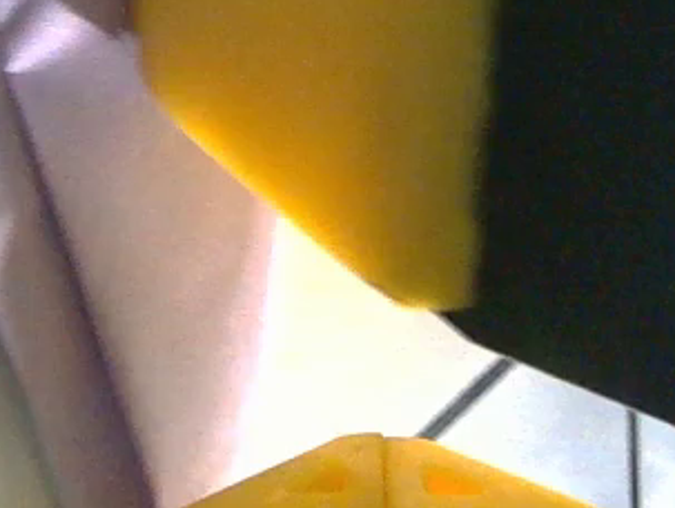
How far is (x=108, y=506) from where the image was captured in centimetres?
9.4

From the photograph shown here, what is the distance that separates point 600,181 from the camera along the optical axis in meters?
0.056

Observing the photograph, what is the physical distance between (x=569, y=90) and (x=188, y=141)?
1.80 inches

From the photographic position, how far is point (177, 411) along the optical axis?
98 mm

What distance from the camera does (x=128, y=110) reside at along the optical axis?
83 mm

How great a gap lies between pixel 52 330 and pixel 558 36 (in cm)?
5.5

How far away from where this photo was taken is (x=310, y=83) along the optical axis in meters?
0.065

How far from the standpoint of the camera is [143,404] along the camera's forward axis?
94 millimetres

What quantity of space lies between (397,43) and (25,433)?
5.3 centimetres

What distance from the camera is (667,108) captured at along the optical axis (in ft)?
0.175

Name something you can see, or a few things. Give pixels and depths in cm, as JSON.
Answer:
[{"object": "paper", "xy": [132, 268], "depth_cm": 8.8}]

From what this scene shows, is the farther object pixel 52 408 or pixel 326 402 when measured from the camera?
pixel 326 402

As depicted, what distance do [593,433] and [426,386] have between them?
0.061m

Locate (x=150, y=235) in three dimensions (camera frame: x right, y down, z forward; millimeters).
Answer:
(-19, -2, 89)

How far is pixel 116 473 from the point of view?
94 mm

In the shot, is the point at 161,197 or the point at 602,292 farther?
the point at 161,197

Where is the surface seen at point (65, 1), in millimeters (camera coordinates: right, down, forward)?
(-24, -22, 76)

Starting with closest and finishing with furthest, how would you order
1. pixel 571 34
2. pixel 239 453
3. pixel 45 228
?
pixel 571 34
pixel 45 228
pixel 239 453
